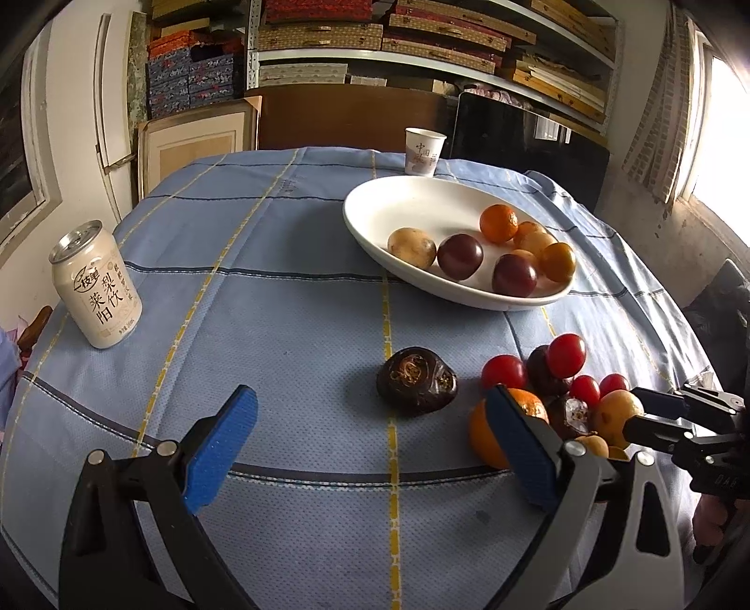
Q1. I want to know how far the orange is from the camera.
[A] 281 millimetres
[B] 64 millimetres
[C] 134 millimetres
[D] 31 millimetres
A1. C

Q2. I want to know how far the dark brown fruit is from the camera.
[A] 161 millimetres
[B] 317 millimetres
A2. A

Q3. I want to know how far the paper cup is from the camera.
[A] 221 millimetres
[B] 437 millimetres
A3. B

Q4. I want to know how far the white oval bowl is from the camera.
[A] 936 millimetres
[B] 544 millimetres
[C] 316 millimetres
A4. C

